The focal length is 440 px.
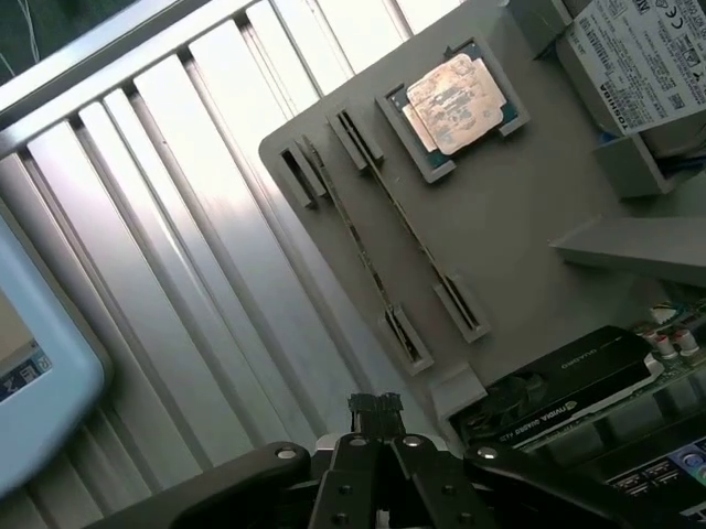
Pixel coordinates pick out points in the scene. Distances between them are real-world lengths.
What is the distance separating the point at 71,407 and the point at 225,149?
0.176 metres

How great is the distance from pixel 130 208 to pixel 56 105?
3.03 inches

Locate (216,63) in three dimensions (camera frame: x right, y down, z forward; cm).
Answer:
(-8.2, -12.5, 26.0)

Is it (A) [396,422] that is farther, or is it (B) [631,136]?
(B) [631,136]

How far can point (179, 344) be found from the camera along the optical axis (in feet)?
0.918

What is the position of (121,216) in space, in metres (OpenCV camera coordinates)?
(-0.146, -0.034, 0.274)

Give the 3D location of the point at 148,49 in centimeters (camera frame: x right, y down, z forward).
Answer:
(-12.3, -13.4, 26.0)

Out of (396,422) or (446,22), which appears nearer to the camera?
(396,422)

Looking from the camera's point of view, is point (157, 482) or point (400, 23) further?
point (157, 482)

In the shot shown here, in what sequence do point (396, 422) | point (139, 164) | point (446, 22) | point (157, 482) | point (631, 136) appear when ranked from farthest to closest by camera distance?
point (157, 482)
point (139, 164)
point (446, 22)
point (631, 136)
point (396, 422)

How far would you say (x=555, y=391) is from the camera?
193 mm

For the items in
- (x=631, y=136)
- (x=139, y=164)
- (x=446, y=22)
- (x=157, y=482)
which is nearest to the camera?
(x=631, y=136)

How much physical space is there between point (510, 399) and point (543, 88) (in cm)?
16.9

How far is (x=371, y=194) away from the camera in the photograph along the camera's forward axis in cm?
25.2

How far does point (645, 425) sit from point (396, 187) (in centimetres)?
20.8

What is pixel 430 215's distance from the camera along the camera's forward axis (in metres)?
0.251

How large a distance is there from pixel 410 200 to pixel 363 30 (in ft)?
0.340

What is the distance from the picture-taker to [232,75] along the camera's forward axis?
0.855ft

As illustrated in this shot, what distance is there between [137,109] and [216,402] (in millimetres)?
193

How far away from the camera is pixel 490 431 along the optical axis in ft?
0.633

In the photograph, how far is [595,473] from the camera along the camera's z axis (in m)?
0.254

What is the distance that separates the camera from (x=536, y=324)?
25.5 cm

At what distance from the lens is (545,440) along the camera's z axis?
0.188m
